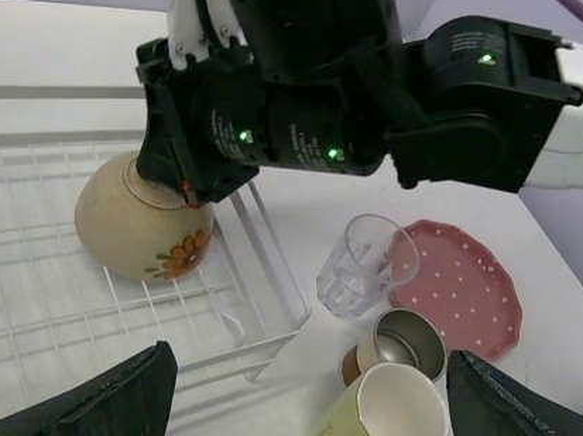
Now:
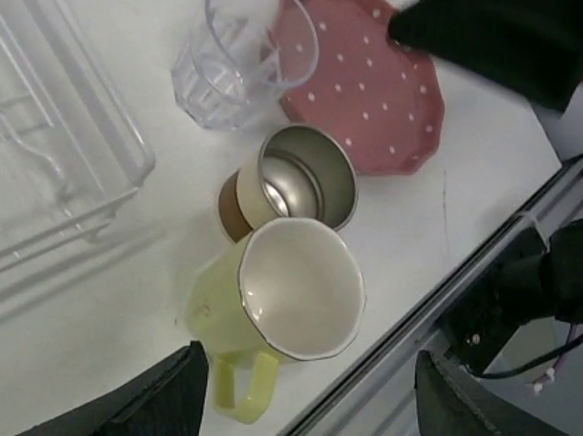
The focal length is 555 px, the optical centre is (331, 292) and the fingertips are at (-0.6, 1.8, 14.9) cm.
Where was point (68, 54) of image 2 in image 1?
[268, 254]
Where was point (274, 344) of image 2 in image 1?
out of view
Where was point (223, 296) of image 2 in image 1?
[344, 414]
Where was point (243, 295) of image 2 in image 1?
[360, 411]
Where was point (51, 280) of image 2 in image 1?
[222, 404]
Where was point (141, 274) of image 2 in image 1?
[283, 410]
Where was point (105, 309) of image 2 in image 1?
[255, 431]
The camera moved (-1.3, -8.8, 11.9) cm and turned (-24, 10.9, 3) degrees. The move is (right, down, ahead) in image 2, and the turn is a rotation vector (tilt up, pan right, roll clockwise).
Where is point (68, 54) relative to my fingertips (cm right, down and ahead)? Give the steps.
In image 1: (268, 254)
Lens distortion: small
Corrected for the turn = (268, 254) rotated by (24, -10.9, -3) degrees = (131, -3)
Disparity in x = 131 - 68 = 63 px
Pixels from centre = 131 - 331 = -200 px
Depth = (focal length × move right - pixels from centre × move ahead) / disparity = (555 × (-1.3) - (-200) × 11.9) / 63 = (-721.5 - (-2380)) / 63 = 1658.5 / 63 = 26.3 cm
Right of the camera ≈ -12.6 cm
Down from the camera ≈ -11.5 cm
Offset = (right, down, depth) - fingertips = (-12.6, -11.5, 26.3) - (-0.6, 1.8, 14.9) = (-12.0, -13.3, 11.4) cm
If I closed now, would that point be between the fingertips? no
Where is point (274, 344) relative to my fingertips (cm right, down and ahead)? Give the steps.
In image 1: out of view, so can't triangulate
Depth ≈ 29.2 cm
Right of the camera = (x - centre x) × depth / focal length = (274 - 331) × 29.2 / 555 = -3.0 cm
Down from the camera = (y - centre y) × depth / focal length = (344 - 292) × 29.2 / 555 = 2.7 cm
Offset = (right, down, depth) - fingertips = (-3.0, 2.7, 29.2) - (-0.6, 1.8, 14.9) = (-2.4, 0.9, 14.3) cm
If I closed now, would that point be between the fingertips? no
